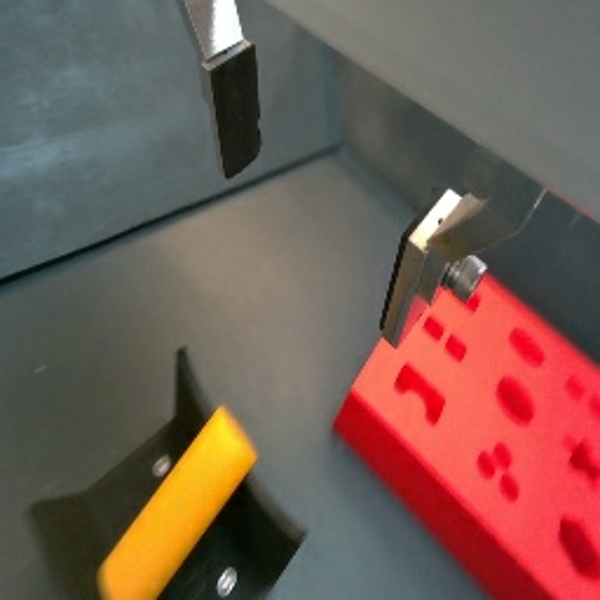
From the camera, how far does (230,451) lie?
8.33 inches

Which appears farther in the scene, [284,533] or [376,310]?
[376,310]

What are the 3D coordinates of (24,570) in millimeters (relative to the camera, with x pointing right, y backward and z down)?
(-165, -223, 125)

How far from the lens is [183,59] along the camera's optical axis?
0.423m

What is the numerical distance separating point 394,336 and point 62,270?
0.332 m

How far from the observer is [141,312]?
340mm

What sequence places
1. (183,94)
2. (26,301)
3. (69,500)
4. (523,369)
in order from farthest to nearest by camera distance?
(183,94)
(523,369)
(26,301)
(69,500)

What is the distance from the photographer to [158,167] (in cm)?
40.0

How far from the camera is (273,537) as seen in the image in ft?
0.736

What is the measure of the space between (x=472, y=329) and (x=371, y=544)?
19.4 centimetres

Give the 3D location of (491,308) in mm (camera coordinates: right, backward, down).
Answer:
(219, -402, 7)

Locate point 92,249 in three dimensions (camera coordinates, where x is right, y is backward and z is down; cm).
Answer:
(-20.0, -36.2, -3.8)

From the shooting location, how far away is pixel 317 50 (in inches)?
22.48

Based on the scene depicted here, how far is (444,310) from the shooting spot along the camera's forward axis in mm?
378

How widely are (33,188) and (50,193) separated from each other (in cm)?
1.3

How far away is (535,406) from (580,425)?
0.046 meters

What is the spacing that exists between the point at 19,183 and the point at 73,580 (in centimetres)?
25.7

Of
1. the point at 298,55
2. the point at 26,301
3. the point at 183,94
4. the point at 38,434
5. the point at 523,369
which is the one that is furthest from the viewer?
the point at 298,55

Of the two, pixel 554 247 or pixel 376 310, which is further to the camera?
pixel 554 247

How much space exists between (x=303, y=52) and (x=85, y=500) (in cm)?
51.5

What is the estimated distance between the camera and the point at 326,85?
1.911ft

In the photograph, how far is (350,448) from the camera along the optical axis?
0.325 meters

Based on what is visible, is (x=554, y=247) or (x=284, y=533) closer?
(x=284, y=533)
